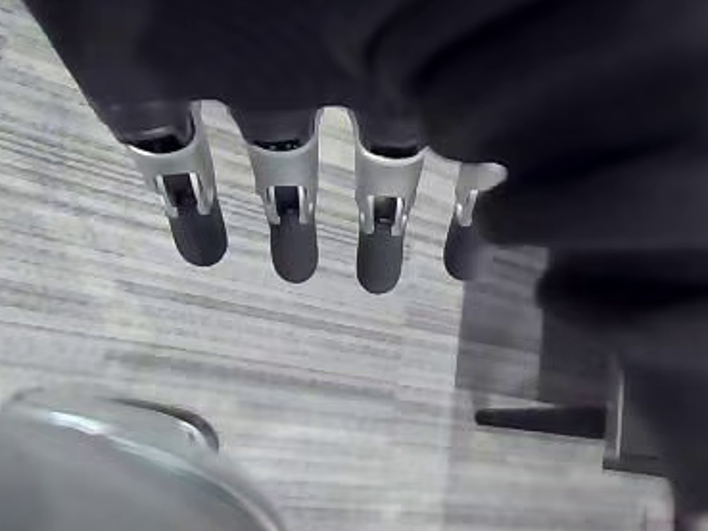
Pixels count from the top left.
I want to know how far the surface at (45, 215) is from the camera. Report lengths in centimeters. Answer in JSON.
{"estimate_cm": 54.4}
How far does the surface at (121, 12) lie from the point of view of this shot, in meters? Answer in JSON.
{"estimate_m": 0.084}
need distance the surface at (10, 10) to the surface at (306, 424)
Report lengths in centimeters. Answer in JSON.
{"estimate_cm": 49.1}
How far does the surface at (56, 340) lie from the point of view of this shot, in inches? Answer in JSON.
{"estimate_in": 21.0}
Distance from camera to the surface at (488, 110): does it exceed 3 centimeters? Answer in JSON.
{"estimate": true}
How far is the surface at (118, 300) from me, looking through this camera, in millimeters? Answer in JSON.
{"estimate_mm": 562}
